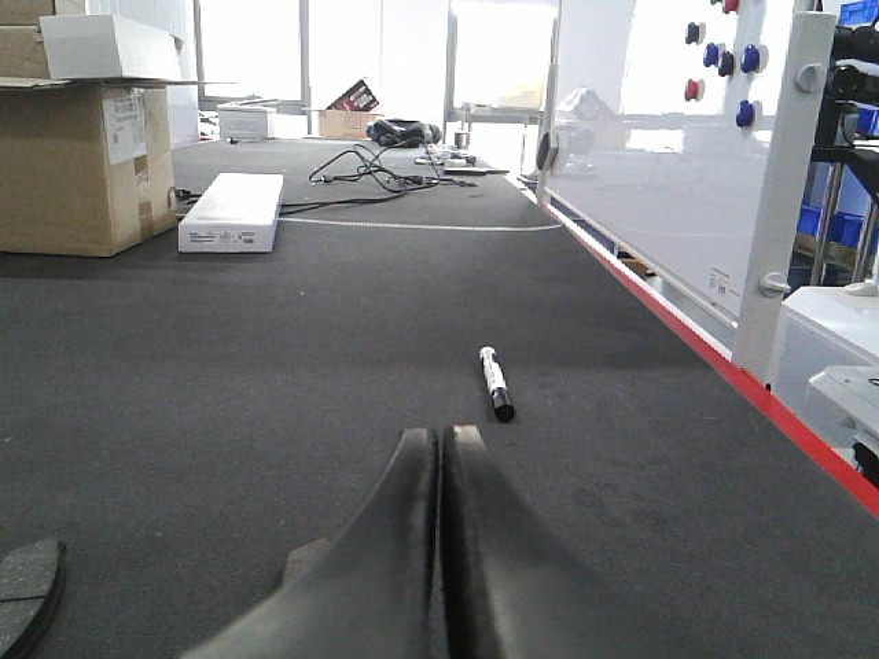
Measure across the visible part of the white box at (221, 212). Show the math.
True size ≈ 13.8 cm
Edge pixels: (190, 212), (276, 212)
Size in pixels = 276 − 190 = 86 px
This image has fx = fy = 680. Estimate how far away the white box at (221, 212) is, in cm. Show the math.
Distance = focal length × true size / size in pixels = 680 × 13.8 / 86 = 109.1 cm
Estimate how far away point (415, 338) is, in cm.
75.6
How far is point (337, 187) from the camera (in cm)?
181.8
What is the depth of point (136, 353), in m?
0.68
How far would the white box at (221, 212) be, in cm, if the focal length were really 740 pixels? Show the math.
Distance = focal length × true size / size in pixels = 740 × 13.8 / 86 = 118.7 cm
